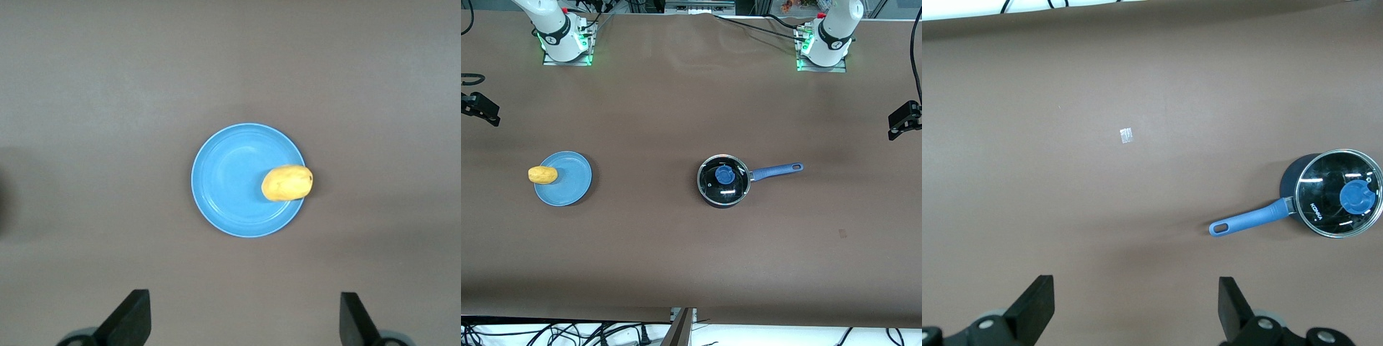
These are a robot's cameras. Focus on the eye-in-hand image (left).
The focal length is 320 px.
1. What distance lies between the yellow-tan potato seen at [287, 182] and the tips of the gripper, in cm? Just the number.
35.8
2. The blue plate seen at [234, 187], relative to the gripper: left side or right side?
left
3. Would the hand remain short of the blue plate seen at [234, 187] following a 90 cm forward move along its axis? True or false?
False.
